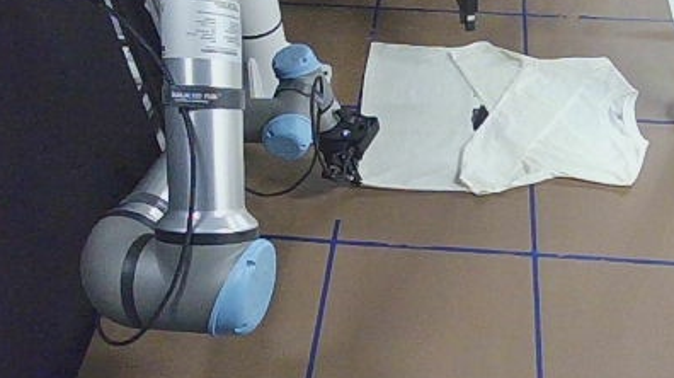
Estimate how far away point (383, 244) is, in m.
1.250
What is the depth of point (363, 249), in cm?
124.1
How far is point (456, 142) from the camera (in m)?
1.410
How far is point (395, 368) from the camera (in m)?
1.095
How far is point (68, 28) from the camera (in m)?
1.046
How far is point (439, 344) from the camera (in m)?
1.122
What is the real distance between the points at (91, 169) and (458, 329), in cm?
73.9
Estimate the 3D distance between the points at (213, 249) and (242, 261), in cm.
3.3
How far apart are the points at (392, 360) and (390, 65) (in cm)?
80.6
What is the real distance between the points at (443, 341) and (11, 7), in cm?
83.8
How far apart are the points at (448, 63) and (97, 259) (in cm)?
107.2
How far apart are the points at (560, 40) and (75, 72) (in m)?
1.136
